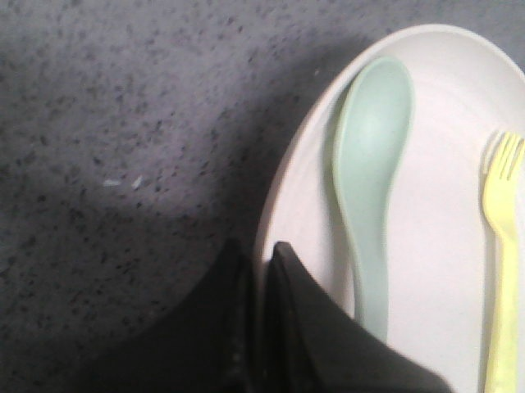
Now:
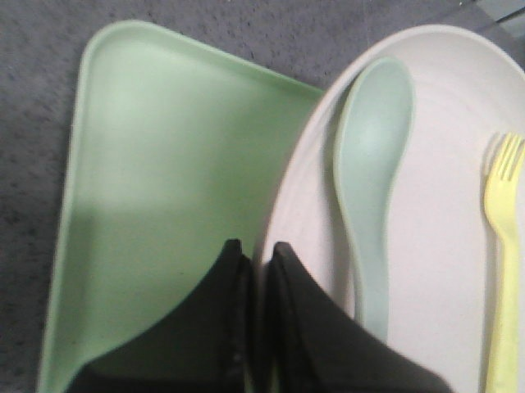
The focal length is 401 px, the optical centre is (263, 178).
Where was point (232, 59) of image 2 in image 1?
out of view
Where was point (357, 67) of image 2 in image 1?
moved
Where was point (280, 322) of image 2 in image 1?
on the gripper
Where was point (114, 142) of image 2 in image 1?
hidden
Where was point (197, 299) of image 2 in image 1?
on the gripper
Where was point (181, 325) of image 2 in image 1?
on the gripper
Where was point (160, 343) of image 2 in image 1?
on the gripper
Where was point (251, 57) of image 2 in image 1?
out of view
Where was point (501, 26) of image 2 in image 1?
out of view
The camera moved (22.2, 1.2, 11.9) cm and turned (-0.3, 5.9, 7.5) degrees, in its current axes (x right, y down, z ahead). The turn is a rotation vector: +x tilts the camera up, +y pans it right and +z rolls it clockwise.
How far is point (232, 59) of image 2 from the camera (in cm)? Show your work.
Same point in image 1: out of view, so can't triangulate
Estimated depth ~ 24.2 cm
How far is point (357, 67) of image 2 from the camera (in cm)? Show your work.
Same point in image 1: it moved, so can't triangulate
Estimated depth ~ 15.3 cm
